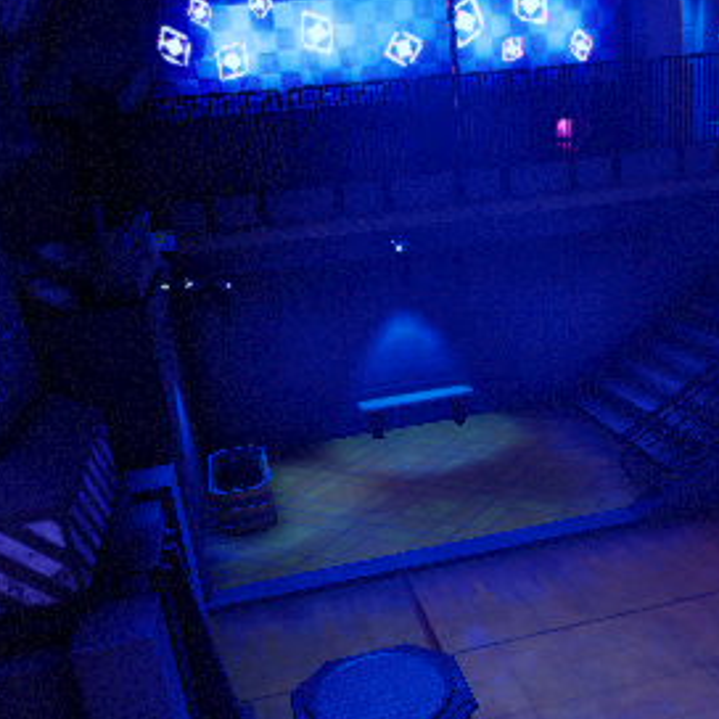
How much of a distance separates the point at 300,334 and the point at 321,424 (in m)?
2.00

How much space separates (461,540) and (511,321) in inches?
274

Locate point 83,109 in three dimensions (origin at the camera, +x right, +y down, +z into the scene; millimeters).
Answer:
(-3310, -2975, 11391)

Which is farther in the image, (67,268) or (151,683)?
(67,268)

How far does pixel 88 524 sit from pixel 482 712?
4675 mm

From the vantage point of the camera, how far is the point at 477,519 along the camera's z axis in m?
13.6

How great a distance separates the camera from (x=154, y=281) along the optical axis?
13.7m

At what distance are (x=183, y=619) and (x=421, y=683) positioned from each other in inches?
114

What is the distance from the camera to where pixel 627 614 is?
34.1 feet

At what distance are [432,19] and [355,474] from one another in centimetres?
1316

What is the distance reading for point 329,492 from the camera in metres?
15.6

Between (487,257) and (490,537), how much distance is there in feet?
23.9

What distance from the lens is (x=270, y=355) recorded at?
17.9 metres

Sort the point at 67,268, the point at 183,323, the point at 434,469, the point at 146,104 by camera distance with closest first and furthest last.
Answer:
the point at 67,268 → the point at 434,469 → the point at 183,323 → the point at 146,104

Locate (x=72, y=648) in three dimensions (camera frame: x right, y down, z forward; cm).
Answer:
(-214, 223, 645)

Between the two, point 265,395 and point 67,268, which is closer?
point 67,268

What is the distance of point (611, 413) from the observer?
17.4 meters

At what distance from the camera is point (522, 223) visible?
18069 mm

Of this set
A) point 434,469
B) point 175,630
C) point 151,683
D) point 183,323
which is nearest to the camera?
point 151,683

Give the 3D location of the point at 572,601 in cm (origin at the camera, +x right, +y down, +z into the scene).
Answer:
(292, 331, 1092)

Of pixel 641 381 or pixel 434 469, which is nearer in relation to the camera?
pixel 434 469

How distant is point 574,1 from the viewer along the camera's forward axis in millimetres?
23712

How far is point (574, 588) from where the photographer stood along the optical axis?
1124 centimetres
